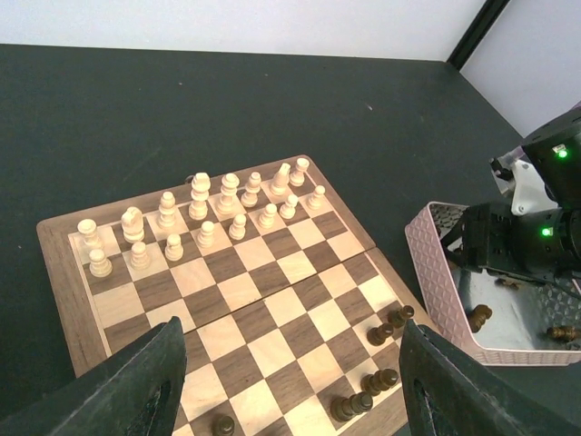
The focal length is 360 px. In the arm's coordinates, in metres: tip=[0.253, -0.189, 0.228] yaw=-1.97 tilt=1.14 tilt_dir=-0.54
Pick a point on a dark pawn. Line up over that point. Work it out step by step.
Dark pawn: at (343, 408)
Where the gripper would land: below the picture
Gap right in the picture ~ 0.089 m
Gap up in the picture ~ 0.021 m
Picture right, in the arm's axes = (cos(yaw), sin(yaw)) = (cos(-1.97), sin(-1.97)) = (-0.389, -0.921)
Picture up, in the arm's axes = (-sin(yaw), cos(yaw)) = (0.921, -0.389)
Move = gap right * picture right + gap up * picture up = 0.089 * (-0.389, -0.921) + 0.021 * (0.921, -0.389) = (-0.015, -0.090) m
New position = tip + move = (0.253, -0.189) + (-0.015, -0.090) = (0.238, -0.279) m
Distance to move = sqrt((-0.015)**2 + (-0.090)**2) = 0.091 m
Lined up before the move (within 0.02 m)? 0.091 >= 0.02, so no
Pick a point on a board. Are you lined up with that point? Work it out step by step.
Board: at (273, 304)
Where the gripper would land: below the picture
Gap right in the picture ~ 0.036 m
Gap up in the picture ~ 0.103 m
Picture right, in the arm's axes = (cos(yaw), sin(yaw)) = (cos(-1.97), sin(-1.97)) = (-0.389, -0.921)
Picture up, in the arm's axes = (-sin(yaw), cos(yaw)) = (0.921, -0.389)
Move = gap right * picture right + gap up * picture up = 0.036 * (-0.389, -0.921) + 0.103 * (0.921, -0.389) = (0.081, -0.073) m
New position = tip + move = (0.253, -0.189) + (0.081, -0.073) = (0.334, -0.262) m
Distance to move = sqrt(0.081**2 + (-0.073)**2) = 0.109 m
Lined up (within 0.02 m)? 0.109 >= 0.02, so no
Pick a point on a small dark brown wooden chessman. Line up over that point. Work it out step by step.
Small dark brown wooden chessman: at (379, 333)
Where the gripper would land: below the picture
Gap right in the picture ~ 0.126 m
Gap up in the picture ~ 0.081 m
Picture right, in the arm's axes = (cos(yaw), sin(yaw)) = (cos(-1.97), sin(-1.97)) = (-0.389, -0.921)
Picture up, in the arm's axes = (-sin(yaw), cos(yaw)) = (0.921, -0.389)
Move = gap right * picture right + gap up * picture up = 0.126 * (-0.389, -0.921) + 0.081 * (0.921, -0.389) = (0.026, -0.148) m
New position = tip + move = (0.253, -0.189) + (0.026, -0.148) = (0.279, -0.337) m
Distance to move = sqrt(0.026**2 + (-0.148)**2) = 0.150 m
Lined up before the move (within 0.02 m)? 0.150 >= 0.02, so no
